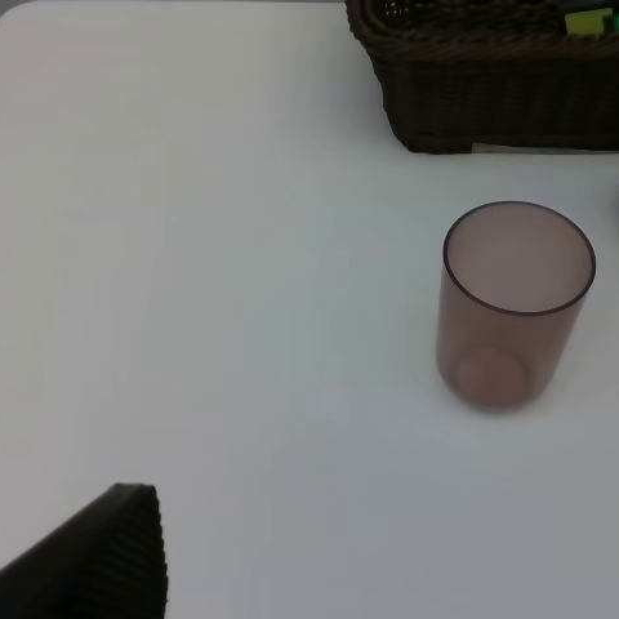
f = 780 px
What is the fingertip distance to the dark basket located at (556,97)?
approx. 15.8 in
